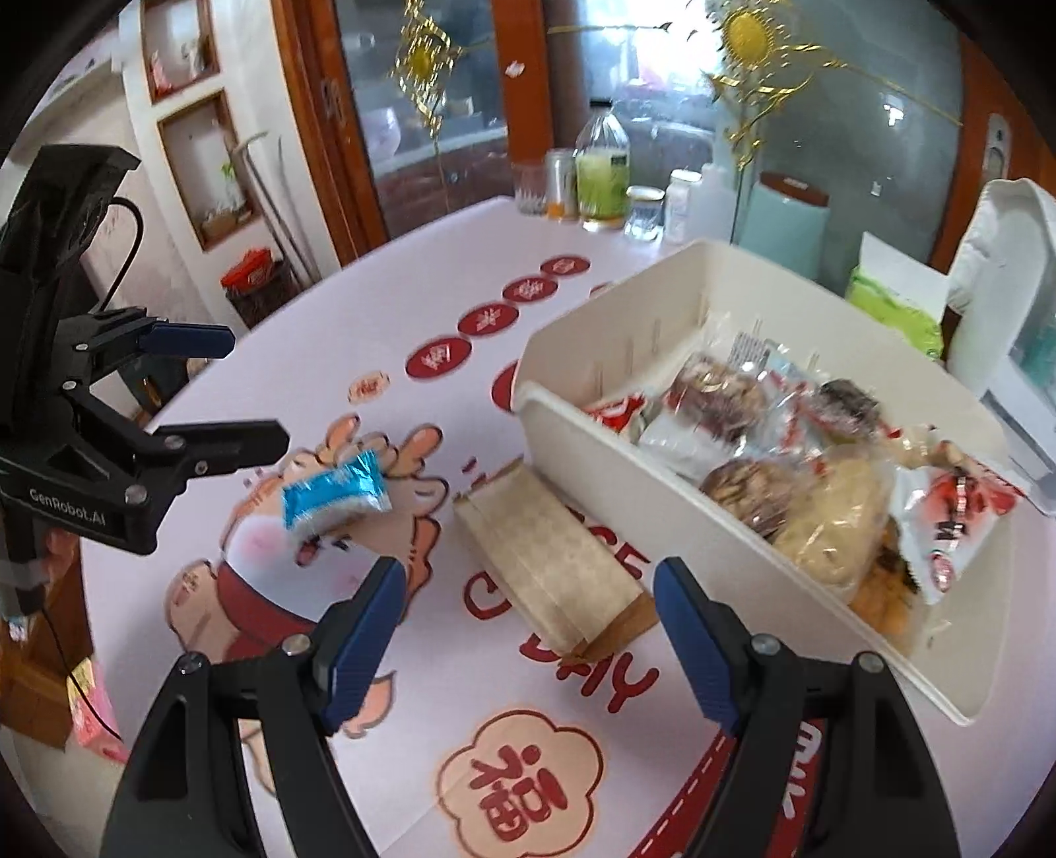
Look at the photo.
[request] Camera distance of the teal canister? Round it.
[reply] 32 cm.
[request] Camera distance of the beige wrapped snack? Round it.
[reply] 20 cm.
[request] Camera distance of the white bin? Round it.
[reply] 17 cm.
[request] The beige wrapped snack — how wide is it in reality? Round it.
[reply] 6 cm.
